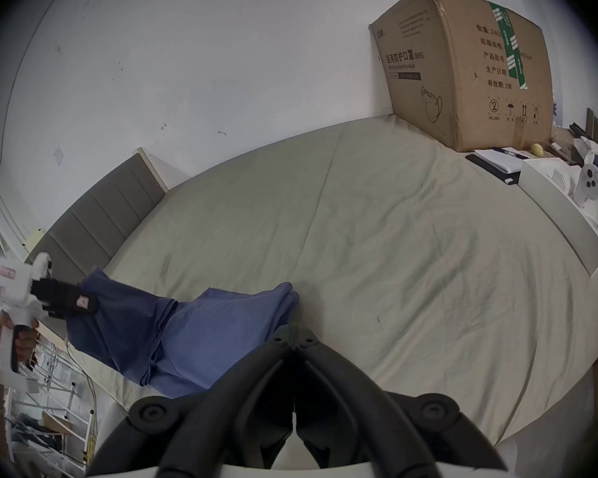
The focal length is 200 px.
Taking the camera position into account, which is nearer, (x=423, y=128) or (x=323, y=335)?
(x=323, y=335)

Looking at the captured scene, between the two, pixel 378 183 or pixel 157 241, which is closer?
pixel 378 183

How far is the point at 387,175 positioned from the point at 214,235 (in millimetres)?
441

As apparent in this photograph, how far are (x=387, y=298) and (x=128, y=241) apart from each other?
109.1 centimetres

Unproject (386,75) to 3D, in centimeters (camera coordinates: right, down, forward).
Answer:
(43.6, -80.0, 73.4)

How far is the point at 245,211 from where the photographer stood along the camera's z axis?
0.515 m

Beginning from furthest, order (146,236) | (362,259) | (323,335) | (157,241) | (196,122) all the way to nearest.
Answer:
1. (196,122)
2. (146,236)
3. (157,241)
4. (362,259)
5. (323,335)

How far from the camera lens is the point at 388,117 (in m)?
0.819

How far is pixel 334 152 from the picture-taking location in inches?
24.85

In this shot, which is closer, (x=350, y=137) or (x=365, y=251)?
(x=365, y=251)

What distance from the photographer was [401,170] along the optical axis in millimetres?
434

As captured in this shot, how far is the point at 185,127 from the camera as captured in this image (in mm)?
962

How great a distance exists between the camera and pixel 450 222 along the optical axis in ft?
0.920

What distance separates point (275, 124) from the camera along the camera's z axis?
3.190 ft

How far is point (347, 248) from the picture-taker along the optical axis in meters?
0.316

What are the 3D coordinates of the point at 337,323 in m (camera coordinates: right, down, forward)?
(0.048, 0.103, 0.233)

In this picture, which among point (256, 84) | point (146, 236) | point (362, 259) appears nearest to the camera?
point (362, 259)

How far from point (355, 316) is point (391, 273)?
78 mm

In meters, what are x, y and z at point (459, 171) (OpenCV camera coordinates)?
(0.378, -0.160, 0.367)

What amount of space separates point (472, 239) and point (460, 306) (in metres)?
0.121

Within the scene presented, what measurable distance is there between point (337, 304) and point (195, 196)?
0.778 metres

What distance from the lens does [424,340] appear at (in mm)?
180

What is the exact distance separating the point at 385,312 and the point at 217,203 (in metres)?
0.591
